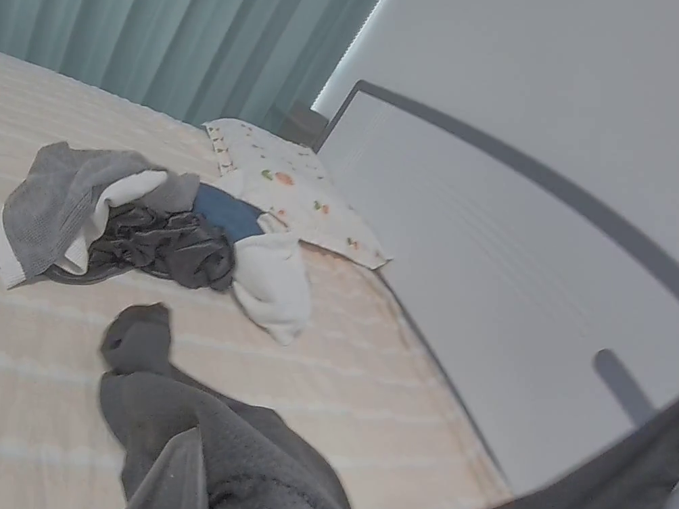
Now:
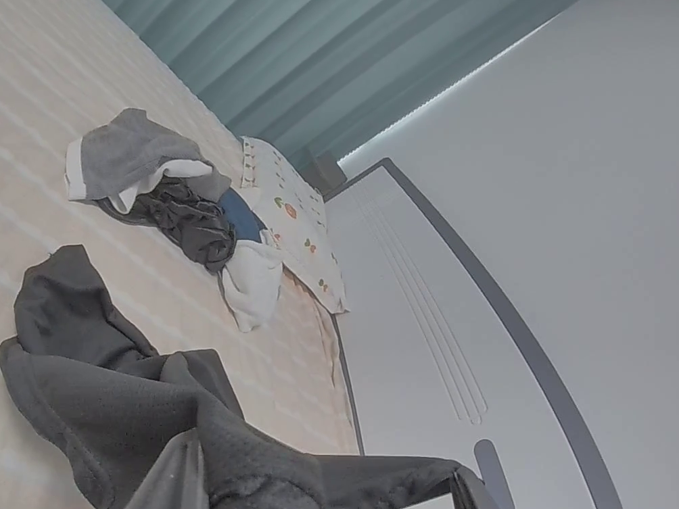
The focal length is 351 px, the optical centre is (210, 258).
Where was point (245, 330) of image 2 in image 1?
[288, 342]
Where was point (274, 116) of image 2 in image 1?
[229, 88]
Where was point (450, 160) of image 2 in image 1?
[426, 54]
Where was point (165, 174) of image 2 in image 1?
[109, 205]
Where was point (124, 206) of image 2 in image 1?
[78, 265]
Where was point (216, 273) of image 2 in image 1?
[226, 290]
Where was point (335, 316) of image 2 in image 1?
[379, 270]
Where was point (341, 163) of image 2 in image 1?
[316, 107]
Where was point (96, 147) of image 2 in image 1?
[19, 211]
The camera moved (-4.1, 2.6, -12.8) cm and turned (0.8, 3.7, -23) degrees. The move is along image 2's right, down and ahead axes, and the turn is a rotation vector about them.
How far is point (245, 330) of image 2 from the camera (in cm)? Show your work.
Same point in image 1: (288, 342)
Lens distortion: small
Corrected for the turn = (288, 342) rotated by (-0.8, -3.7, 23) degrees = (226, 366)
Shift in y = 366 - 330 = 36 px
Pixels from centre = 366 - 258 = 108 px
Depth = (focal length · move down - pixels from centre · move ahead) / shift = (351 · 2.6 - 108 · (-12.8)) / 36 = (912.6 - (-1382.4)) / 36 = 2295 / 36 = 63.8 cm
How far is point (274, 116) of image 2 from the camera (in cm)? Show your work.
Same point in image 1: (229, 88)
Lens distortion: too large to triangulate
Estimated depth ≈ 166.2 cm
